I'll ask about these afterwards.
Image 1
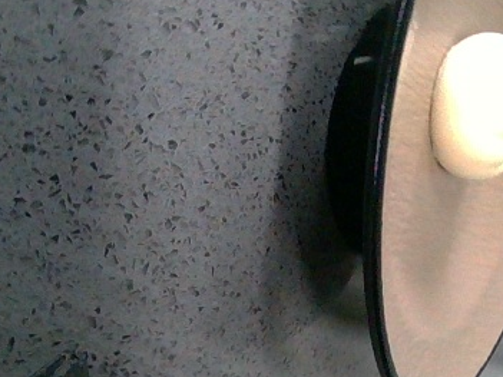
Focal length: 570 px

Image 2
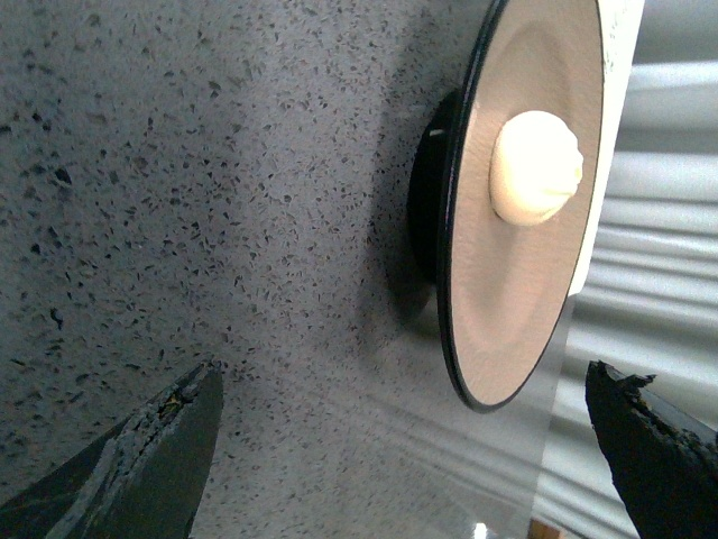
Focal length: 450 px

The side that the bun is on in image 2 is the right.
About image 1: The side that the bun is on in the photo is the right.
